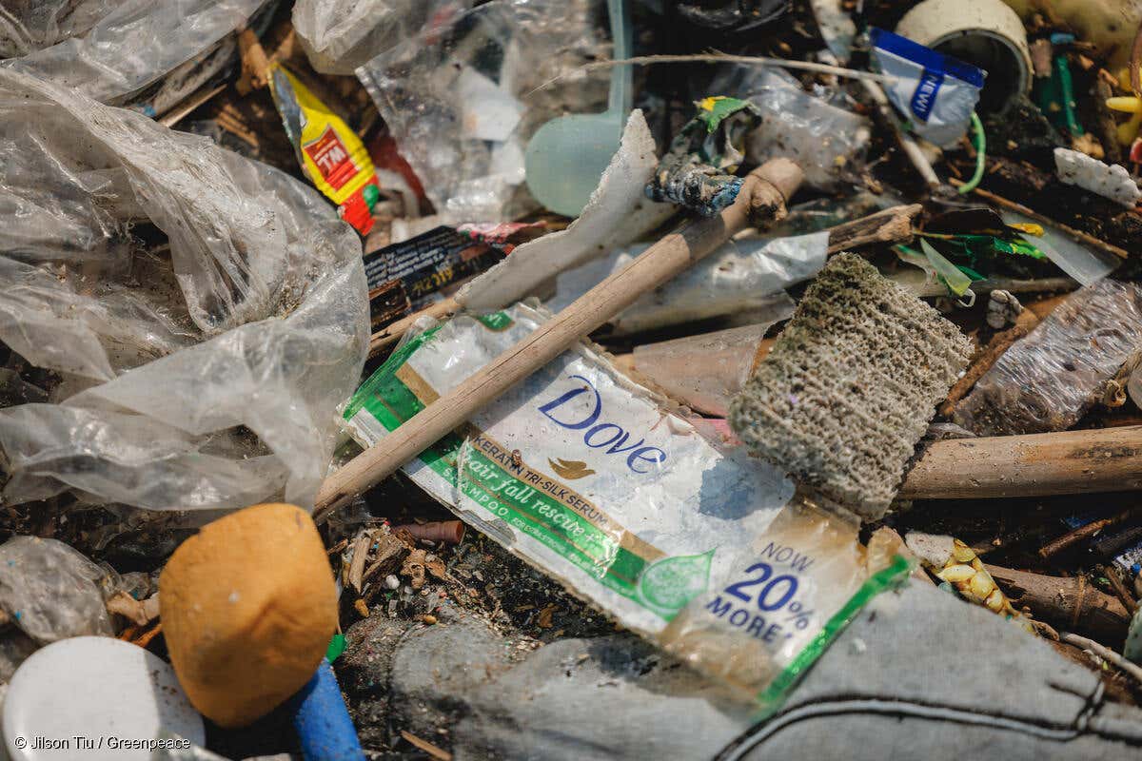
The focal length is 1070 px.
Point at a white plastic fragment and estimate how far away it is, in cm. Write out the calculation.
Pixel: (586, 233)
Opposite edges: (474, 310), (657, 162)
Size in the image = √((657 − 474)² + (310 − 162)²) = 235 px
Real size ≈ 5.9 cm
Depth = focal length × real size / size in the image = 1070 × 5.9 / 235 = 26.9 cm
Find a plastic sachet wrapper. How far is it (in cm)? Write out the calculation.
Pixel: (632, 504)
Opposite edges: (384, 363), (837, 628)
Size in the image = √((837 − 384)² + (628 − 363)²) = 525 px
Real size ≈ 11.8 cm
Depth = focal length × real size / size in the image = 1070 × 11.8 / 525 = 24.0 cm
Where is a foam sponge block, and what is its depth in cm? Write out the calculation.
Pixel: (850, 385)
Opposite edges: (804, 481), (897, 285)
Size in the image = √((897 − 804)² + (481 − 285)²) = 217 px
Real size ≈ 4.7 cm
Depth = focal length × real size / size in the image = 1070 × 4.7 / 217 = 23.2 cm
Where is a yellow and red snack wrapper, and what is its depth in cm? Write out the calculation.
Pixel: (326, 149)
Opposite edges: (272, 65), (370, 229)
Size in the image = √((370 − 272)² + (229 − 65)²) = 191 px
Real size ≈ 5.1 cm
Depth = focal length × real size / size in the image = 1070 × 5.1 / 191 = 28.6 cm
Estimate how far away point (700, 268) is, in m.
0.270
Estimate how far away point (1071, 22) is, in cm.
30.0
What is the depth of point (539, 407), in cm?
25.7
